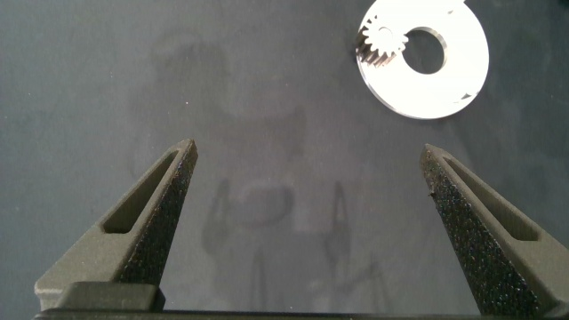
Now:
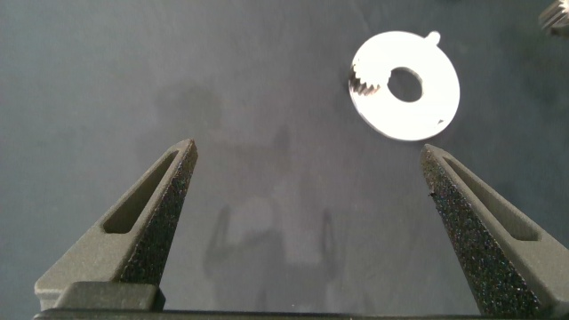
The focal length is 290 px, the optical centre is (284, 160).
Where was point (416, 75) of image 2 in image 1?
[439, 37]
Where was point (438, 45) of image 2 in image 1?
[465, 2]
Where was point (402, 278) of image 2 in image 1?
[412, 276]
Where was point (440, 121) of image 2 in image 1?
[466, 95]
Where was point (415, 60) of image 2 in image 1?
[437, 18]
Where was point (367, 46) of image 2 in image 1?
[380, 3]
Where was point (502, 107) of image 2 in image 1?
[539, 75]
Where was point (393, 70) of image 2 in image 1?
[411, 31]
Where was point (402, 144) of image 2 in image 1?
[417, 122]
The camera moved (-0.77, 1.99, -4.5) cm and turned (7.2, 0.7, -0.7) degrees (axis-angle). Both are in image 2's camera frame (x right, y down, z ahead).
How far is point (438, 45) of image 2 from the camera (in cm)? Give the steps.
Match in image 1: (465, 2)
Lens distortion: small
Without the rotation = (465, 2) rotated by (-7.2, -0.7, 0.7) degrees = (452, 49)
Parallax in x = 452 - 438 = 14 px
Pixels from centre = 452 - 284 = 168 px
Depth = (focal length · move right - pixels from centre · move ahead) / parallax = (290 · (-0.77) - 168 · (-4.5)) / 14 = (-223.3 - (-756)) / 14 = 532.7 / 14 = 38.1 cm
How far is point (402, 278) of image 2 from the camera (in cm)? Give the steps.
Match in image 1: (412, 276)
Lens distortion: small
Without the rotation = (412, 276) rotated by (-7.2, -0.7, 0.7) degrees = (414, 322)
Parallax in y = 322 - 278 = 44 px
Pixels from centre = 322 - 160 = 162 px
Depth = (focal length · move down - pixels from centre · move ahead) / parallax = (290 · 1.99 - 162 · (-4.5)) / 44 = (577.1 - (-729)) / 44 = 1306.1 / 44 = 29.7 cm
